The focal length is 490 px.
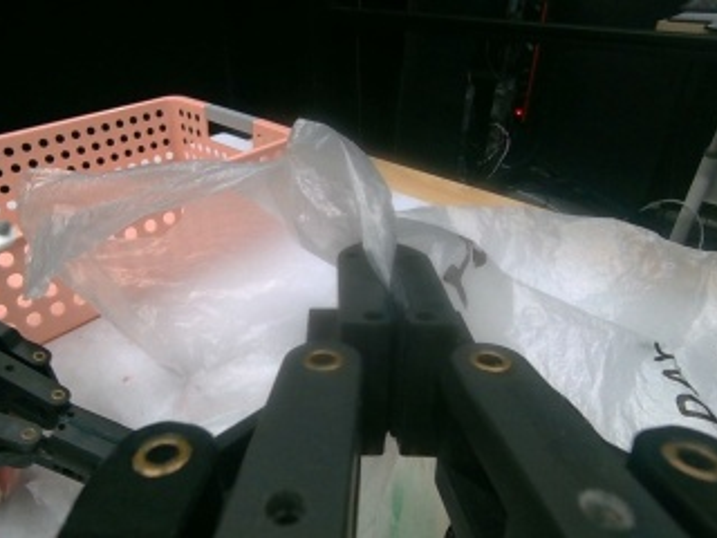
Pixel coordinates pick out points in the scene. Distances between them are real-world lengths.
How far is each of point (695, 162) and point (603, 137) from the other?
0.287m

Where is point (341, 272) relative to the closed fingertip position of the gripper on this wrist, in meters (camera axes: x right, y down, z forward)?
(-0.008, -0.006, -0.013)

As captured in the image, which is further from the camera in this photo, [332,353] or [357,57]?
[357,57]

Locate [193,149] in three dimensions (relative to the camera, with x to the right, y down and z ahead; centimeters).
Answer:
(-17.9, -13.0, 52.1)

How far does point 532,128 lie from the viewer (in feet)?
6.051

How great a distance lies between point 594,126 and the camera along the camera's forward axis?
5.385ft

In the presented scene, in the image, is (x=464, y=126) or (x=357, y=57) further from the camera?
(x=464, y=126)

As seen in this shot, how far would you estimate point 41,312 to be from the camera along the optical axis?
0.992 feet

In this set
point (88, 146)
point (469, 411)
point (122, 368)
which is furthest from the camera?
point (88, 146)

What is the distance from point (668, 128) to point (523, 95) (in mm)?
541

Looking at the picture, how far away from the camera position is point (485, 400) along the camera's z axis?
63 millimetres

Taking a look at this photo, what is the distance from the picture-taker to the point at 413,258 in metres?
0.107

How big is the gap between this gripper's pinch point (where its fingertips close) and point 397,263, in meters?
0.012

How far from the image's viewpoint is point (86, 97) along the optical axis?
3.769 feet

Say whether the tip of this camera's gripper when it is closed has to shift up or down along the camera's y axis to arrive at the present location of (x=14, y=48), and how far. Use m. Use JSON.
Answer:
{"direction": "up", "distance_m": 0.470}

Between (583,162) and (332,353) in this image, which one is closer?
(332,353)

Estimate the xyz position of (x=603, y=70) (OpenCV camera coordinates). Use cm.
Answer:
(77.5, -62.8, 156.4)

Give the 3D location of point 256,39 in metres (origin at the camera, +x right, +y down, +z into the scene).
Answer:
(-0.305, -0.685, 1.436)

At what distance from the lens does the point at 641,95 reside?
148.8 centimetres

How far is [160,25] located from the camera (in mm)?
1251

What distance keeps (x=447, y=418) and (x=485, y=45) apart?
1.896 metres

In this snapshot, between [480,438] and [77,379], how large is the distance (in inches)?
11.65

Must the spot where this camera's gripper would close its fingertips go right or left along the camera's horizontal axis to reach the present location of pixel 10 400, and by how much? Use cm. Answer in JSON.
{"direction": "left", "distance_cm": 15.6}

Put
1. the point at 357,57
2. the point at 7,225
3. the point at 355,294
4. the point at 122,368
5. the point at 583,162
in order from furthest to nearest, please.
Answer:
1. the point at 583,162
2. the point at 357,57
3. the point at 122,368
4. the point at 7,225
5. the point at 355,294

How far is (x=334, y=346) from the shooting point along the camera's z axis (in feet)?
0.244

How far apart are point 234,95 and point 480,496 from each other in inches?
64.40

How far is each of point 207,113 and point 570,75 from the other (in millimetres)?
1548
